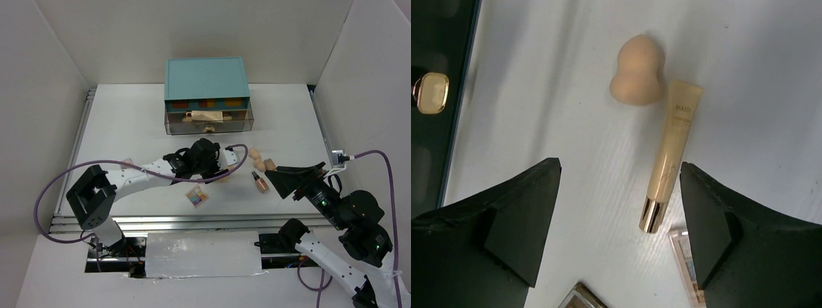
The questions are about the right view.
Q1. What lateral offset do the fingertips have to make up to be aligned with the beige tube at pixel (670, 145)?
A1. right 3.8 centimetres

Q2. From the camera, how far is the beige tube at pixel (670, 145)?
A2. 22.9 centimetres

